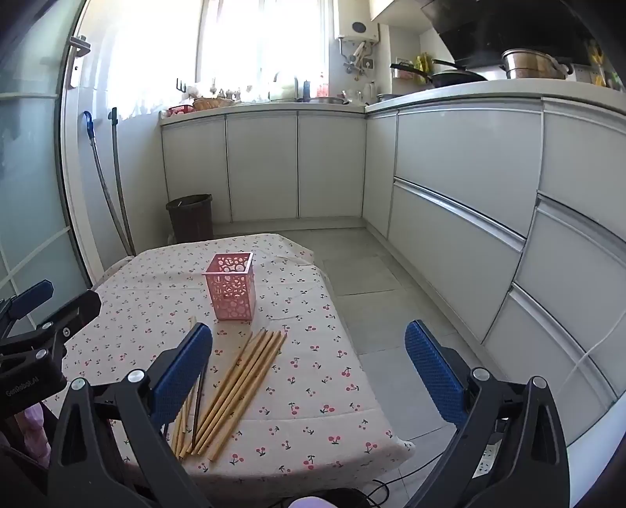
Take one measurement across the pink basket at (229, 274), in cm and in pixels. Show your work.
Actual size ~ 12.1 cm
Opposite edges: (227, 253), (231, 319)
Size in the image = sqrt((231 - 227)**2 + (319 - 253)**2) = 66 px
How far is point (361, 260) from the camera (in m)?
1.183
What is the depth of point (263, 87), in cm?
153.4
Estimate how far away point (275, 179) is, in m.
1.335
